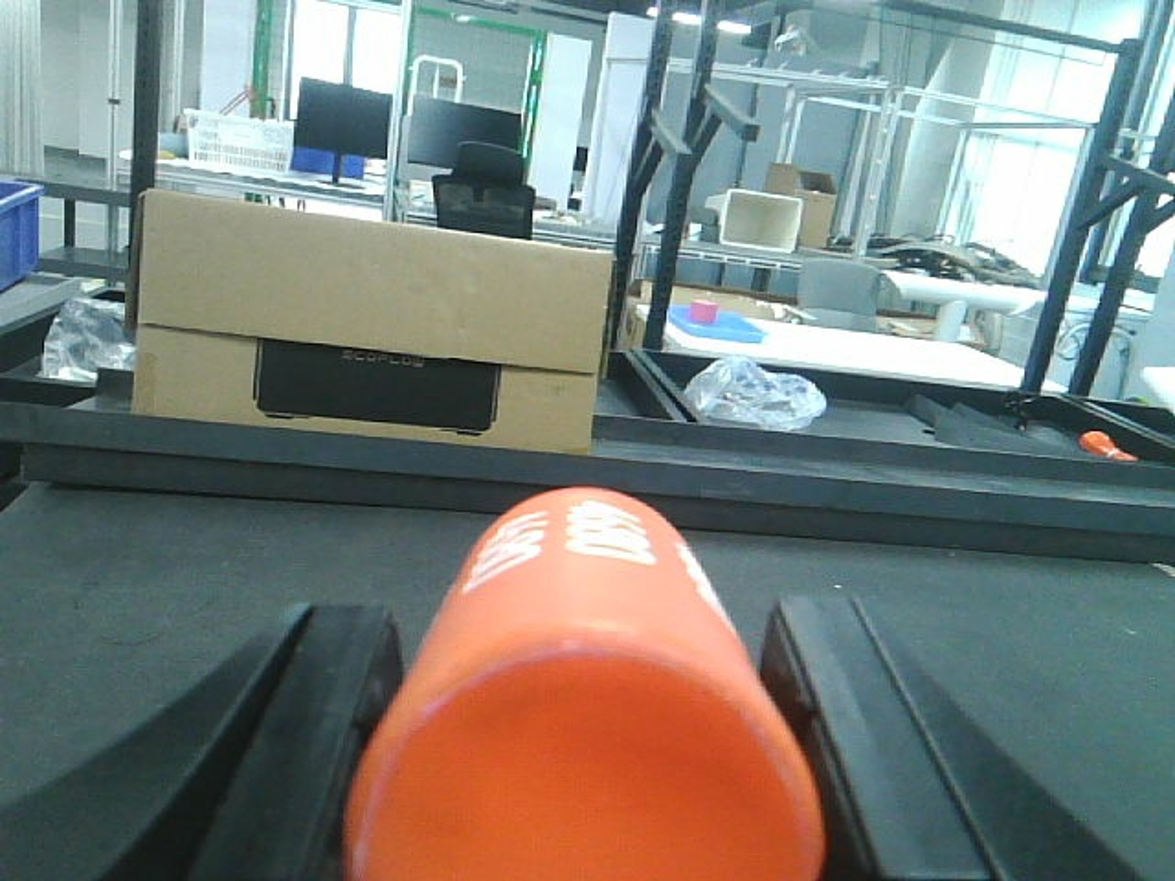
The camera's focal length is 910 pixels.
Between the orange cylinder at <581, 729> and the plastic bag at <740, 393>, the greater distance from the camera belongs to the plastic bag.
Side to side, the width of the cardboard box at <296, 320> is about 21.1 centimetres.
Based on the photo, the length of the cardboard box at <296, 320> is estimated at 44.6 centimetres.
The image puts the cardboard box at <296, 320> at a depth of 89.1 centimetres.
